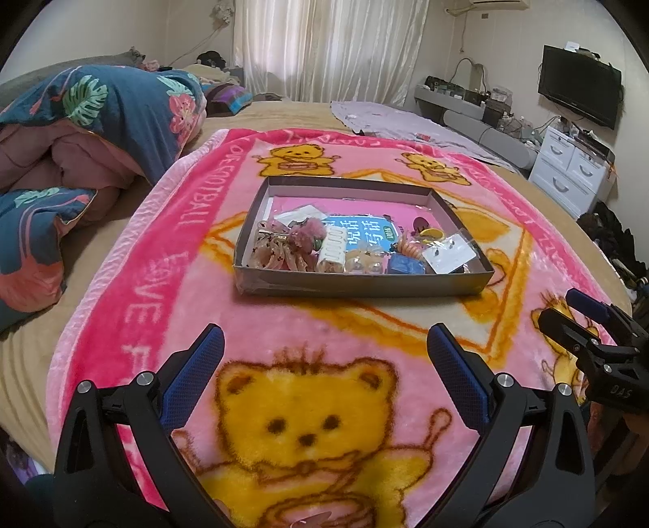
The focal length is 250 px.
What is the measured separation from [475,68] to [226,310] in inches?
140.03

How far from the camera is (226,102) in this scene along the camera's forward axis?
1001mm

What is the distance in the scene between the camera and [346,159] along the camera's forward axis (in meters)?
0.586

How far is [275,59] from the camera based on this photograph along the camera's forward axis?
1.966 m

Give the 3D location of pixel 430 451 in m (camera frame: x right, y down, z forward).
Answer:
(0.084, 0.150, 0.138)

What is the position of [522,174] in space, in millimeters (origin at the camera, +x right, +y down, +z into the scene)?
(1442, -609, 1313)

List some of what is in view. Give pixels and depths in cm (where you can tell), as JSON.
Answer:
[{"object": "white earring card", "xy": [448, 254], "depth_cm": 27.1}, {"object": "fluffy pink pompom", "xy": [306, 232], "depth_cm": 26.4}, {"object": "cream tube", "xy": [331, 254], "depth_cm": 25.3}, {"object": "floral quilt", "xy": [102, 114]}, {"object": "blue block", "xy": [406, 266], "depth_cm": 26.7}, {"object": "pink blanket", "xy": [406, 317], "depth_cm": 24.7}]

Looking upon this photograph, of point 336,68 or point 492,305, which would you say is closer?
point 492,305

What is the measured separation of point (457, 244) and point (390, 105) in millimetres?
2900

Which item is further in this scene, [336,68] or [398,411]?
[336,68]

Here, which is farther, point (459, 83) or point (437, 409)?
point (459, 83)

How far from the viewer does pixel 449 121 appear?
1994mm

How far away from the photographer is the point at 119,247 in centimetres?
28.0

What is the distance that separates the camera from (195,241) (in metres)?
0.316

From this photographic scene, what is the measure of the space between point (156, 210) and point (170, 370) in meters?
0.400

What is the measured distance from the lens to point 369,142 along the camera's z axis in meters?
0.699

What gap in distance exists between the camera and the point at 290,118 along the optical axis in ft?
3.255

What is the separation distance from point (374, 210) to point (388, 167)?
239 millimetres
